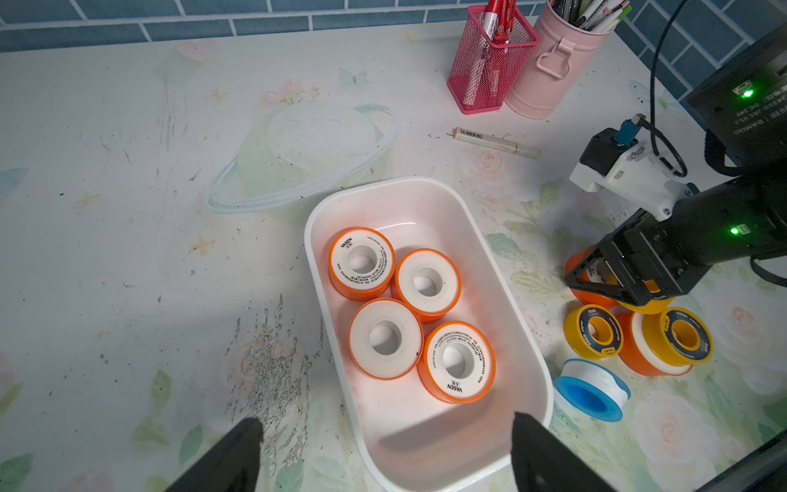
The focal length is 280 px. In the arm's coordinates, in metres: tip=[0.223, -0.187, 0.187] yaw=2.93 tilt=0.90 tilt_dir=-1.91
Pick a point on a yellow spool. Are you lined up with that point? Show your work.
Yellow spool: pixel (594, 331)
Where the gripper would land if lowered straight down: (355, 402)
Gap right in the image ≈ 0.267 m
Gap up in the image ≈ 0.066 m
Image right, in the arm's axes = (cos(yaw), sin(yaw)) = (cos(2.93), sin(2.93)) = (-0.978, 0.210)
Image up, in the arm's axes = (-sin(yaw), cos(yaw)) = (-0.210, -0.978)
Move = gap right · image right + gap up · image up = 0.267 · (-0.978, 0.210) + 0.066 · (-0.210, -0.978) = (-0.275, -0.008) m
Target = tip + move = (0.223, -0.187) + (-0.275, -0.008) = (-0.052, -0.195) m
Length of the move = √((-0.275)² + (-0.008)²) = 0.275 m
Lined up (within 0.02 m)? 0.275 ≥ 0.02, so no
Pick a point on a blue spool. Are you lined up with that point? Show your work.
Blue spool: pixel (590, 391)
Where the gripper would land if lowered straight down: (355, 402)
Gap right in the image ≈ 0.210 m
Gap up in the image ≈ 0.008 m
Image right, in the arm's axes = (cos(yaw), sin(yaw)) = (cos(2.93), sin(2.93)) = (-0.978, 0.210)
Image up, in the arm's axes = (-sin(yaw), cos(yaw)) = (-0.210, -0.978)
Move = gap right · image right + gap up · image up = 0.210 · (-0.978, 0.210) + 0.008 · (-0.210, -0.978) = (-0.207, 0.036) m
Target = tip + move = (0.223, -0.187) + (-0.207, 0.036) = (0.016, -0.151) m
Length of the move = √((-0.207)² + 0.036²) = 0.210 m
Lined up (within 0.02 m)? 0.210 ≥ 0.02, so no
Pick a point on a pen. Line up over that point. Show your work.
Pen: pixel (494, 142)
Where the gripper would land if lowered straight down: (355, 402)
Gap right in the image ≈ 0.189 m
Gap up in the image ≈ 0.319 m
Image right, in the arm's axes = (cos(yaw), sin(yaw)) = (cos(2.93), sin(2.93)) = (-0.978, 0.210)
Image up, in the arm's axes = (-sin(yaw), cos(yaw)) = (-0.210, -0.978)
Move = gap right · image right + gap up · image up = 0.189 · (-0.978, 0.210) + 0.319 · (-0.210, -0.978) = (-0.252, -0.272) m
Target = tip + move = (0.223, -0.187) + (-0.252, -0.272) = (-0.029, -0.459) m
Length of the move = √((-0.252)² + (-0.272)²) = 0.371 m
Lined up before the move (within 0.02 m)? 0.371 ≥ 0.02, so no
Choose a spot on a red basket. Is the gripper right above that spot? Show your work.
Red basket: pixel (489, 63)
Where the gripper would land if lowered straight down: (355, 402)
Gap right in the image ≈ 0.162 m
Gap up in the image ≈ 0.388 m
Image right, in the arm's axes = (cos(yaw), sin(yaw)) = (cos(2.93), sin(2.93)) = (-0.978, 0.210)
Image up, in the arm's axes = (-sin(yaw), cos(yaw)) = (-0.210, -0.978)
Move = gap right · image right + gap up · image up = 0.162 · (-0.978, 0.210) + 0.388 · (-0.210, -0.978) = (-0.240, -0.345) m
Target = tip + move = (0.223, -0.187) + (-0.240, -0.345) = (-0.017, -0.532) m
Length of the move = √((-0.240)² + (-0.345)²) = 0.420 m
Lined up (within 0.02 m)? 0.420 ≥ 0.02, so no
